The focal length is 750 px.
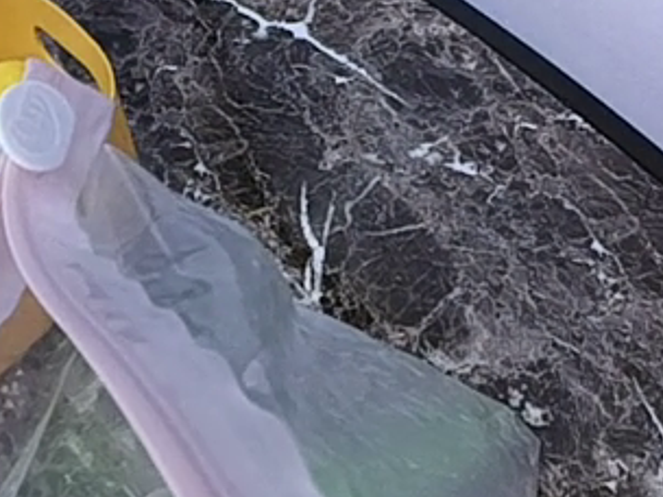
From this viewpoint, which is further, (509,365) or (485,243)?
(485,243)

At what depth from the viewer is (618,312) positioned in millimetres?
406

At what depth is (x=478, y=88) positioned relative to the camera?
0.483 meters

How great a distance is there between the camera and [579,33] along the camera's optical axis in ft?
1.534

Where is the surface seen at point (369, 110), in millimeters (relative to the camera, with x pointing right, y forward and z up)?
(25, 481, 90)

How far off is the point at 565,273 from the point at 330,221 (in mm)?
142

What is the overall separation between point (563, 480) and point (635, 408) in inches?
2.27

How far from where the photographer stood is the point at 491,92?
0.480 metres

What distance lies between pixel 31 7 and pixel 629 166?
1.251 ft

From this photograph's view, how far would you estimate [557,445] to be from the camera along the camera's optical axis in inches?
14.76

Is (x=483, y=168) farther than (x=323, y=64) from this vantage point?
No

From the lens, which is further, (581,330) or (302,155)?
(302,155)

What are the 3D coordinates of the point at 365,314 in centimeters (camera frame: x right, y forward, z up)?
(1.9, 41.6, -3.7)

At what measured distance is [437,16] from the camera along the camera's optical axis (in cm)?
51.5

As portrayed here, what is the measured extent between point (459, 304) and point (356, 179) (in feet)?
0.331

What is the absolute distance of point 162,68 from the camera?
51.1cm

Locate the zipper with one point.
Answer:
(175,415)

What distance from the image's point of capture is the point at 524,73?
0.510 metres
